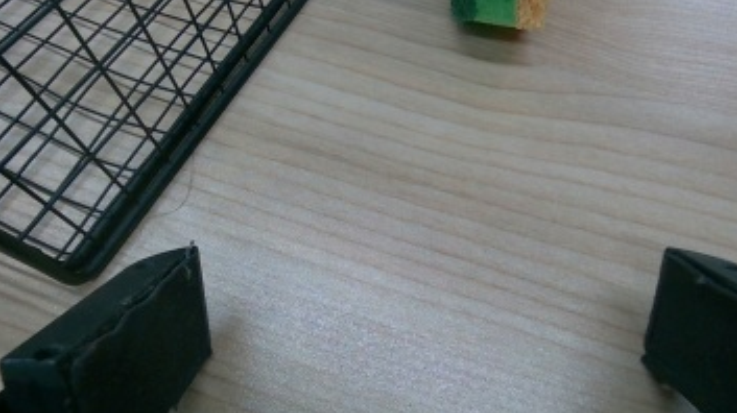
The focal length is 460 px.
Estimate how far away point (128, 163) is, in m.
0.116
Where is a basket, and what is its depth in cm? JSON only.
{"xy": [92, 155], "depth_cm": 10.5}
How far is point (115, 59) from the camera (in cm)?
13.2
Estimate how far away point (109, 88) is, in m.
0.127
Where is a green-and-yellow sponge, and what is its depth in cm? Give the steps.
Position in the image: (508, 5)
Opposite edges: (452, 6), (543, 6)
Span in the image = 543 - 452 = 91 px
Physical span ≈ 2.5 cm
Depth = focal length * physical span / span in the image = 460 * 2.5 / 91 = 12.6 cm
